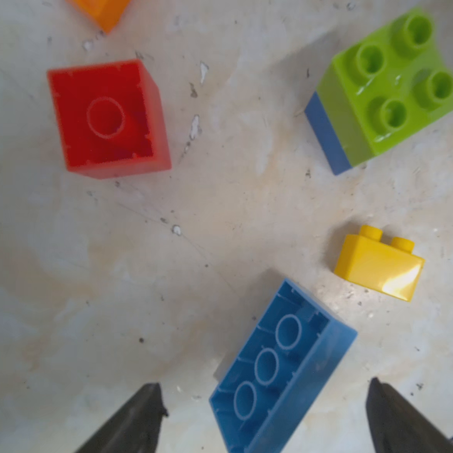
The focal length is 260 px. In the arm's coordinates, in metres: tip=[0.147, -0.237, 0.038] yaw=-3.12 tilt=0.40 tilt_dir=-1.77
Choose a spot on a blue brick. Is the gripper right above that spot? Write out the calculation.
Blue brick: at (282, 367)
Where the gripper would land: (257, 381)
Gap right in the image ≈ 0.009 m
Gap up in the image ≈ 0.006 m
Image right, in the arm's axes = (cos(yaw), sin(yaw)) = (cos(-3.12), sin(-3.12)) = (-1.000, -0.022)
Image up, in the arm's axes = (-sin(yaw), cos(yaw)) = (0.022, -1.000)
Move = gap right * image right + gap up * image up = 0.009 * (-1.000, -0.022) + 0.006 * (0.022, -1.000) = (-0.009, -0.006) m
Goal = tip + move = (0.147, -0.237) + (-0.009, -0.006) = (0.138, -0.243) m
Length of the move = sqrt((-0.009)^2 + (-0.006)^2) = 0.011 m
Lined up (within 0.02 m)? 0.011 < 0.02, so yes
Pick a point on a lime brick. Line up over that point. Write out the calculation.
Lime brick: at (392, 84)
Where the gripper would land: (257, 381)
Gap right in the image ≈ 0.040 m
Gap up in the image ≈ 0.096 m
Image right, in the arm's axes = (cos(yaw), sin(yaw)) = (cos(-3.12), sin(-3.12)) = (-1.000, -0.022)
Image up, in the arm's axes = (-sin(yaw), cos(yaw)) = (0.022, -1.000)
Move = gap right * image right + gap up * image up = 0.040 * (-1.000, -0.022) + 0.096 * (0.022, -1.000) = (-0.038, -0.097) m
Goal = tip + move = (0.147, -0.237) + (-0.038, -0.097) = (0.109, -0.334) m
Length of the move = sqrt((-0.038)^2 + (-0.097)^2) = 0.104 m
Lined up already (within 0.02 m)? 0.104 >= 0.02, so no
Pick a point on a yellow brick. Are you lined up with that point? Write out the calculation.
Yellow brick: at (380, 264)
Where the gripper would land: (257, 381)
Gap right in the image ≈ 0.051 m
Gap up in the image ≈ 0.041 m
Image right, in the arm's axes = (cos(yaw), sin(yaw)) = (cos(-3.12), sin(-3.12)) = (-1.000, -0.022)
Image up, in the arm's axes = (-sin(yaw), cos(yaw)) = (0.022, -1.000)
Move = gap right * image right + gap up * image up = 0.051 * (-1.000, -0.022) + 0.041 * (0.022, -1.000) = (-0.050, -0.042) m
Goal = tip + move = (0.147, -0.237) + (-0.050, -0.042) = (0.097, -0.279) m
Length of the move = sqrt((-0.050)^2 + (-0.042)^2) = 0.065 m
Lined up (within 0.02 m)? 0.065 >= 0.02, so no
